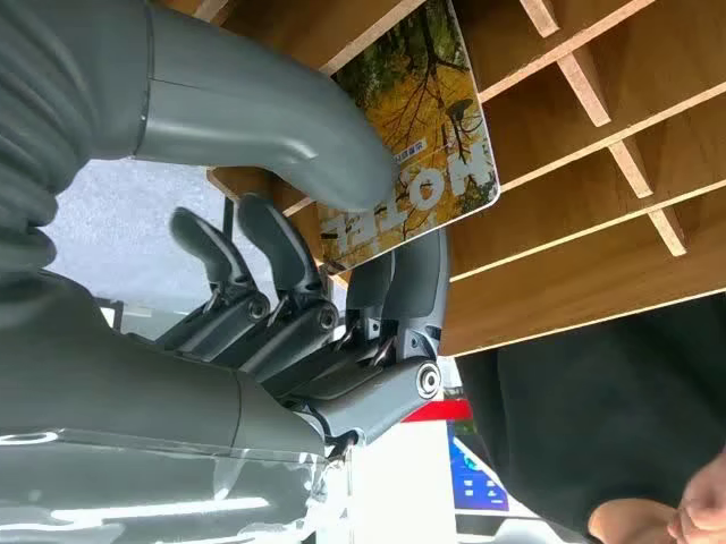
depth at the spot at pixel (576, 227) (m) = 0.15
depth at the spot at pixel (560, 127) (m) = 0.14
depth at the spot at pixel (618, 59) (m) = 0.13
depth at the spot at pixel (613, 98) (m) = 0.13
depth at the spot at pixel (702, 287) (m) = 0.14
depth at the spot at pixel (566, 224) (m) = 0.15
